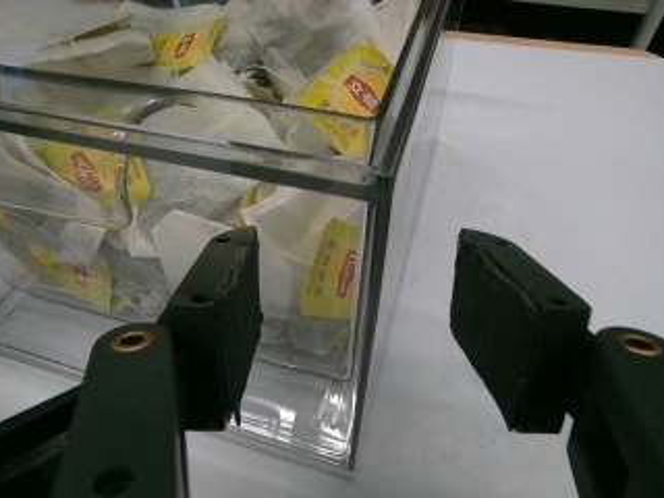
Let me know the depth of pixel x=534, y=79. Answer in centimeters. 30.0 centimeters.
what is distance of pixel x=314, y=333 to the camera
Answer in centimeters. 13.0 centimeters.
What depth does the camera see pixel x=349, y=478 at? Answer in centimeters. 13.5 centimeters.
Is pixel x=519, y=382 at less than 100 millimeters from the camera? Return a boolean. True
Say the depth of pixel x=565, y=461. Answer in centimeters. 13.8 centimeters.
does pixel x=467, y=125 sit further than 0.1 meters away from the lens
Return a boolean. True
